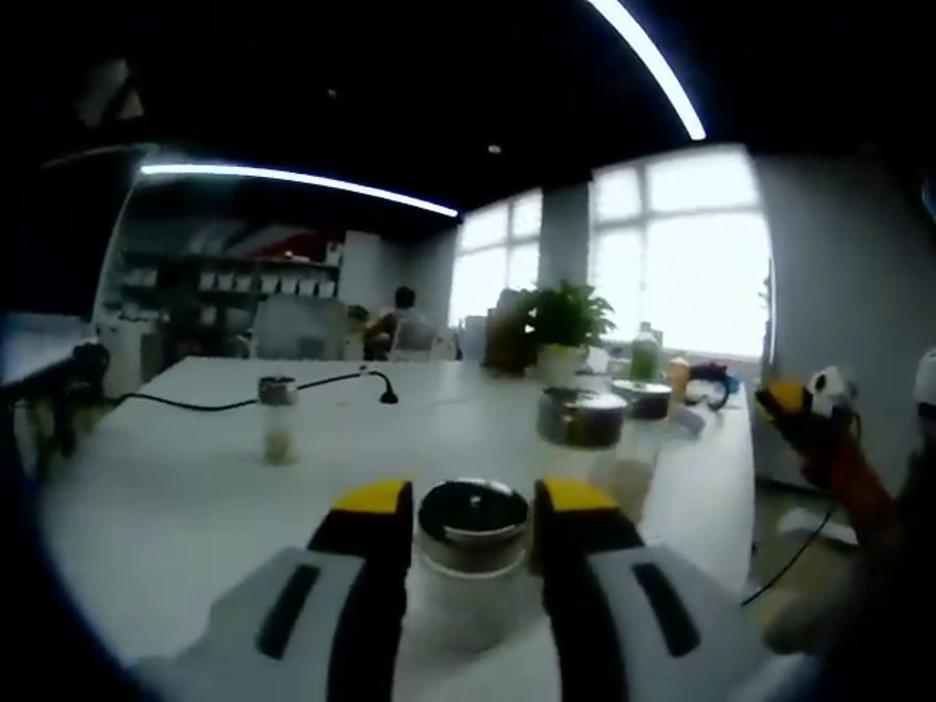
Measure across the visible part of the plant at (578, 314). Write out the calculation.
Physical span ≈ 27.1 cm
Edges: (531, 309), (607, 317)
Apparent span = sqrt((607 - 531)^2 + (317 - 309)^2) = 76 px
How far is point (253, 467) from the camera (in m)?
0.234
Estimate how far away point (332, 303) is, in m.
1.394
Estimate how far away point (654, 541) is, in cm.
18.0
